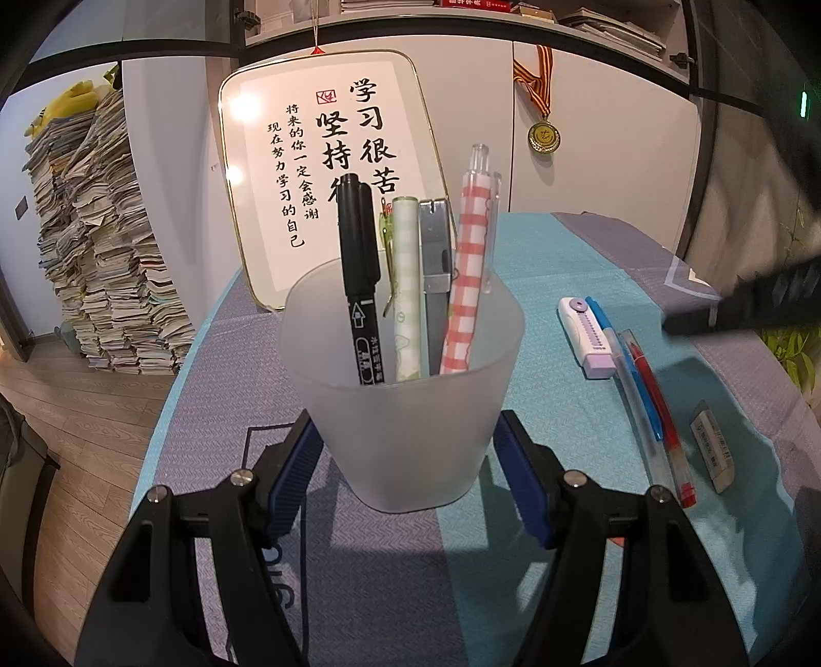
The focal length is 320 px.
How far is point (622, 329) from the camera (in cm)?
21.8
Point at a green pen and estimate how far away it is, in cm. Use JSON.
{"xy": [407, 287], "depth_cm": 10.0}
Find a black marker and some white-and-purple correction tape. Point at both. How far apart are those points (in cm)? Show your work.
Black marker: pixel (358, 287), depth ≈ 10.2 cm
White-and-purple correction tape: pixel (588, 334), depth ≈ 19.4 cm
Difference in the image plane ≈ 14.1 cm
Depth difference = 19.4 - 10.2 = 9.2 cm
Distance = √(difference in the image plane² + depth difference²) = √(14.1² + 9.2²) = 16.8 cm
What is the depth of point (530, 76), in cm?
39.4
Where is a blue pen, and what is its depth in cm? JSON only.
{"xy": [623, 370], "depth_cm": 17.5}
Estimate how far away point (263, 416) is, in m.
0.171
